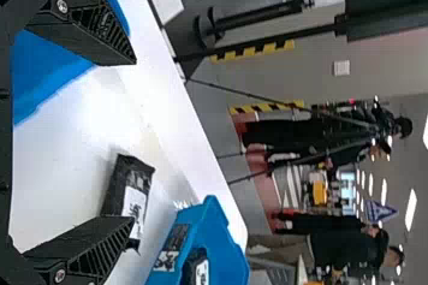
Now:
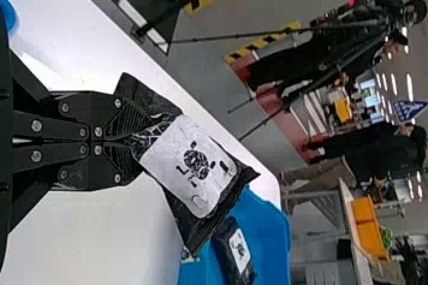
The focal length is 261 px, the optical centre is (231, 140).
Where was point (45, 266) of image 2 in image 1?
[59, 224]
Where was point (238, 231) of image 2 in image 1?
[205, 262]
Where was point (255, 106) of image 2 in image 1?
[242, 161]
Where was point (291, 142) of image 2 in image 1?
[264, 206]
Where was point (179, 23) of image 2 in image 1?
[201, 67]
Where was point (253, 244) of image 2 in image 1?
[213, 281]
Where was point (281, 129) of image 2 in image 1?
[258, 191]
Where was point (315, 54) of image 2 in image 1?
[309, 134]
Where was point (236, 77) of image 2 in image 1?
[233, 129]
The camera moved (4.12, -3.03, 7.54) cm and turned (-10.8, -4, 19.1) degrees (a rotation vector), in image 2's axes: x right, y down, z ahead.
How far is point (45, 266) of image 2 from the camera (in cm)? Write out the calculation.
In image 1: (59, 224)
Lens distortion: small
Without the rotation = (59, 224) rotated by (10.8, 4, -19.1) degrees = (118, 214)
Parallax in x = 118 - 45 = 73 px
Pixels from centre = 118 - 231 = -113 px
Depth = (focal length * move right - pixels from centre * move ahead) / parallax = (261 * 4.12 - (-113) * 7.54) / 73 = (1075.32 - (-852.02)) / 73 = 1927.34 / 73 = 26.4 cm
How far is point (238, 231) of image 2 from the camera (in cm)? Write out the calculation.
In image 1: (205, 262)
Lens distortion: small
Without the rotation = (205, 262) rotated by (10.8, 4, -19.1) degrees = (255, 206)
Parallax in y = 206 - 231 = -25 px
Pixels from centre = 206 - 140 = 66 px
Depth = (focal length * move down - pixels from centre * move ahead) / parallax = (261 * (-3.03) - 66 * 7.54) / (-25) = (-790.83 - 497.64) / (-25) = -1288.47 / (-25) = 51.5 cm
